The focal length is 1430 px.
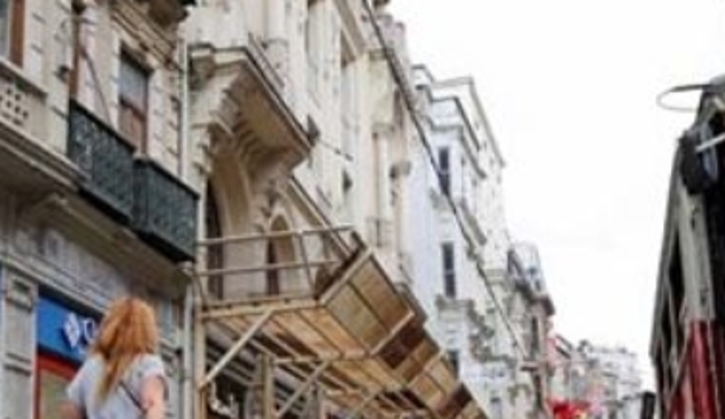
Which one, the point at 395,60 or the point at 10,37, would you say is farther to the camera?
the point at 395,60

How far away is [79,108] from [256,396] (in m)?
7.68

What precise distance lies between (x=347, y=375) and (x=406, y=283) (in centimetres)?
933

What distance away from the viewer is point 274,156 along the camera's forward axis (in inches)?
907

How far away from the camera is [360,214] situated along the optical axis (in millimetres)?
32085

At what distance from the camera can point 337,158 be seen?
29.7m

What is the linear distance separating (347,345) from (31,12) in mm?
7555

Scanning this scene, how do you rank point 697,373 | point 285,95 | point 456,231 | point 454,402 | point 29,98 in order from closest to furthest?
point 697,373 → point 29,98 → point 285,95 → point 454,402 → point 456,231

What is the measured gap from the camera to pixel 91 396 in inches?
273

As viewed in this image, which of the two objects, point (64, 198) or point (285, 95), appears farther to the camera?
point (285, 95)

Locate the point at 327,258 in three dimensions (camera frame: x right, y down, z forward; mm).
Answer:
(-539, 767, 22321)

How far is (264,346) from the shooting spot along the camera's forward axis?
2156 cm

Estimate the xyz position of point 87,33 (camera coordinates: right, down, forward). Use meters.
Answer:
(-3.29, -2.10, 17.38)

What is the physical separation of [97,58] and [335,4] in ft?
42.4

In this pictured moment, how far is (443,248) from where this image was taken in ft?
157

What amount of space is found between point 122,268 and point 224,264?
14.8 ft

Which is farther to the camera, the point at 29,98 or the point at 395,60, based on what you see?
the point at 395,60

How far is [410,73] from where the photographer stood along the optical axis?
39193 millimetres

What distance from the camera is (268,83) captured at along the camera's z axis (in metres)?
21.0

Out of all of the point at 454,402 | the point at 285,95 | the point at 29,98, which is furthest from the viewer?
the point at 454,402

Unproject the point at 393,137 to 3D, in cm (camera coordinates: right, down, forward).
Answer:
(76, -176, 3531)

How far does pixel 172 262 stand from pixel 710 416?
36.3ft

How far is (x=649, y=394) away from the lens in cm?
1628
